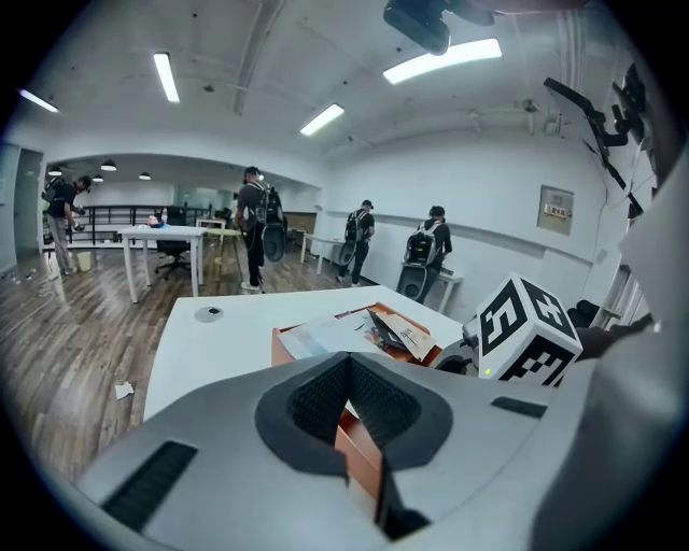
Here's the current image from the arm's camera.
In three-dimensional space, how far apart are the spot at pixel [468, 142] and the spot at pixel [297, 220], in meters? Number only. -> 5.5
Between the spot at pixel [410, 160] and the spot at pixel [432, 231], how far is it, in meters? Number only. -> 1.9
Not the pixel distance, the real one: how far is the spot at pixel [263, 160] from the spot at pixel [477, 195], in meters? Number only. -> 4.5
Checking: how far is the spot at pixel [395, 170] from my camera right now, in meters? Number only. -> 2.8
